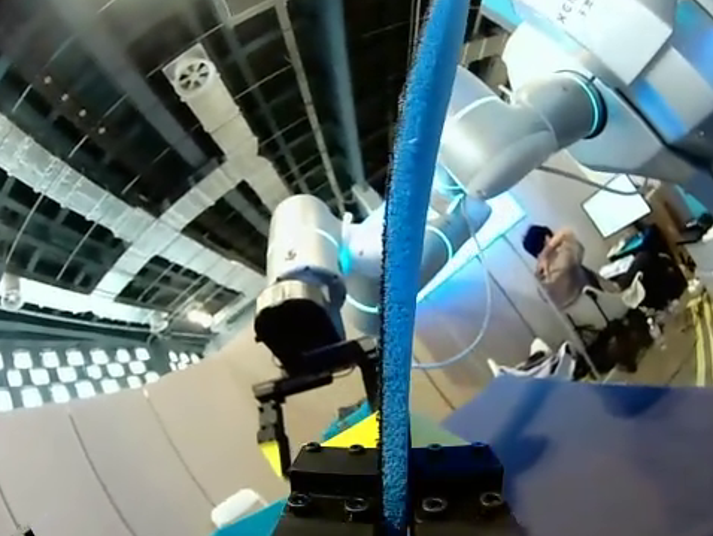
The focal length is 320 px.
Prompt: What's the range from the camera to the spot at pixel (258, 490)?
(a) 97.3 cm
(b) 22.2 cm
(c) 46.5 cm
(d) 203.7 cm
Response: d

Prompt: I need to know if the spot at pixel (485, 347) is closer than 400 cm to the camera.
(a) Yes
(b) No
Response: a

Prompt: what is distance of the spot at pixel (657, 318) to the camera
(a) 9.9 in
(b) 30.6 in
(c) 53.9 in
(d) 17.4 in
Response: c

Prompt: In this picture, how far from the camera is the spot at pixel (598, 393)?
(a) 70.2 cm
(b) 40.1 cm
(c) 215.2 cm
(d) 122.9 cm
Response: b

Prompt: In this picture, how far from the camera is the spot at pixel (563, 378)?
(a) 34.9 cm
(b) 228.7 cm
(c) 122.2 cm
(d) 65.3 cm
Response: c

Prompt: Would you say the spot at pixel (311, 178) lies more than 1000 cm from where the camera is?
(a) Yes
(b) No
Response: b

